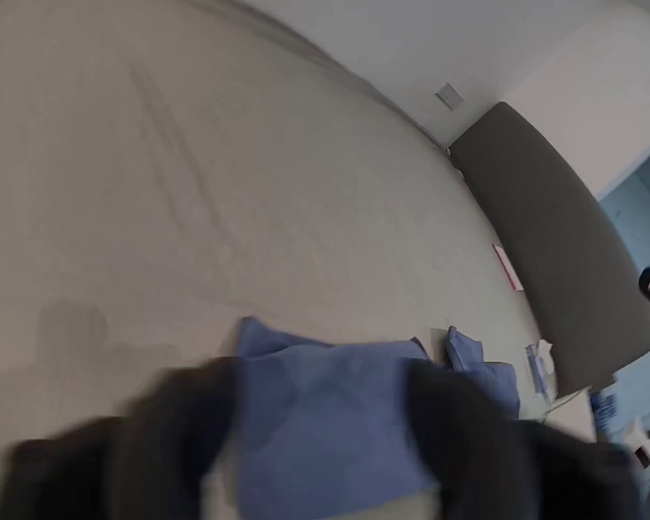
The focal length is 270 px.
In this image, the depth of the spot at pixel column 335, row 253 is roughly 32 cm.
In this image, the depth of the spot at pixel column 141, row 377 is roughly 14 cm.
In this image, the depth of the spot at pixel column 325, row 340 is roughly 25 cm.
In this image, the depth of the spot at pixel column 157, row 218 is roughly 20 cm.
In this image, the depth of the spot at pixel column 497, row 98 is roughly 125 cm.
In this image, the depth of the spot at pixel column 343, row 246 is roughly 34 cm.
